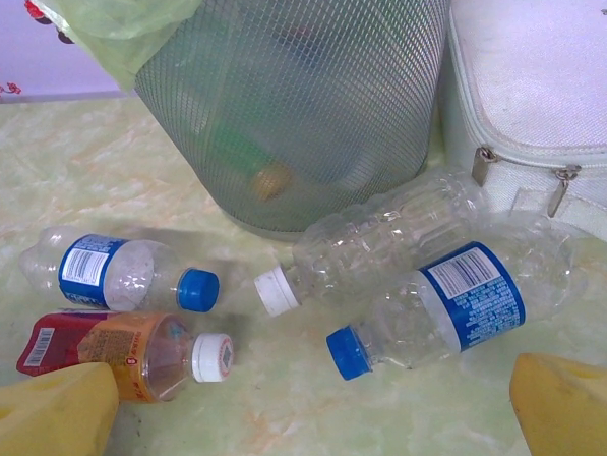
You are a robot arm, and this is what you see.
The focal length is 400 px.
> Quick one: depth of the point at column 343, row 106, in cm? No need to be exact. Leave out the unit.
22
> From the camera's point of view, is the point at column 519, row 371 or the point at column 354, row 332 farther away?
point at column 354, row 332
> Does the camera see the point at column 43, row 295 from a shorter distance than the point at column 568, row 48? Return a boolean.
False
